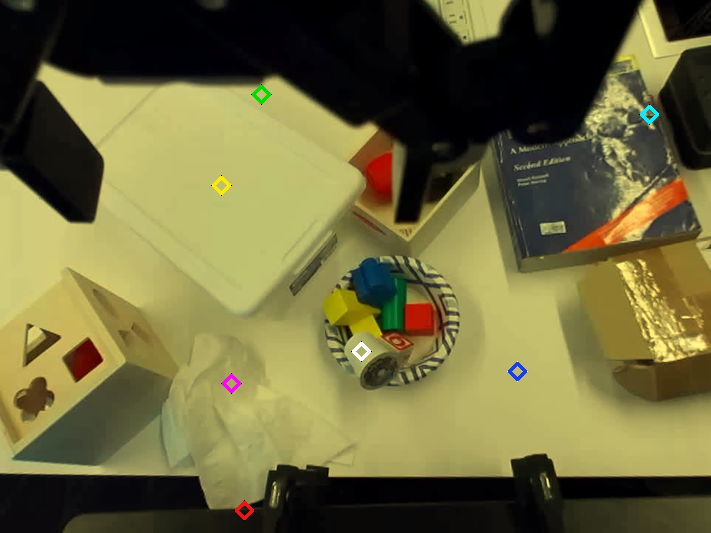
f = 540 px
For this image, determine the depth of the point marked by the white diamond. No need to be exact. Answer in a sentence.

From the viewpoint of this photo, the point marked by the white diamond is 57 cm away.

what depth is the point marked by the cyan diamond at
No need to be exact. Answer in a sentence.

Along the camera's viewing axis, the point marked by the cyan diamond is 63 cm out.

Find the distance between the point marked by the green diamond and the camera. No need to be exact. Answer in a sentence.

The point marked by the green diamond is at a depth of 82 cm.

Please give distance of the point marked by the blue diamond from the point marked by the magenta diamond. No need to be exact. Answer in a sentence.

The 3D distance between the point marked by the blue diamond and the point marked by the magenta diamond comes to 32 cm.

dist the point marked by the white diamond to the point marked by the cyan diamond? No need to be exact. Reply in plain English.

Straight-line distance, the point marked by the white diamond to the point marked by the cyan diamond: 43 cm.

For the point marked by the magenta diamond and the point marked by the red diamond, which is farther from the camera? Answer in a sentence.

Of the point marked by the magenta diamond and the point marked by the red diamond, the more remote from the camera is the point marked by the magenta diamond.

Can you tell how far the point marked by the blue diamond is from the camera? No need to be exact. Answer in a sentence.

Along the camera's viewing axis, the point marked by the blue diamond is 60 cm out.

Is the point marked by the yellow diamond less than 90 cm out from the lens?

yes

